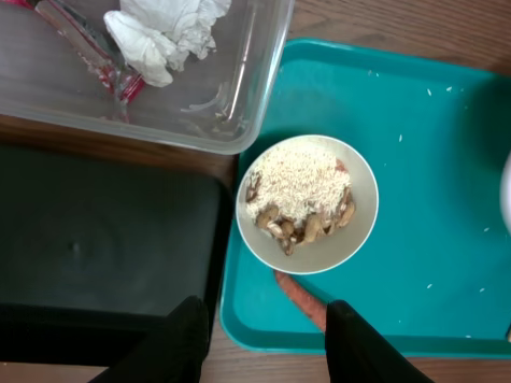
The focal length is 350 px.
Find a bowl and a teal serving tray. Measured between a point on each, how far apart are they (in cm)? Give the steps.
Bowl: pixel (321, 255), depth: about 31.5 cm
Teal serving tray: pixel (433, 117), depth: about 33.2 cm
Difference in the image plane: about 16.9 cm
Depth difference = 33.2 - 31.5 = 1.7 cm
Straight-line distance = sqrt(difference in the image plane^2 + depth difference^2) = sqrt(16.9^2 + 1.7^2) = 17.0 cm
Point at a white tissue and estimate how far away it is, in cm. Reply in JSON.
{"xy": [160, 27], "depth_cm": 24.6}
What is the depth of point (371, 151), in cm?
33.2
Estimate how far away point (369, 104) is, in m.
0.320
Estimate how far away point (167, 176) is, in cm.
30.8
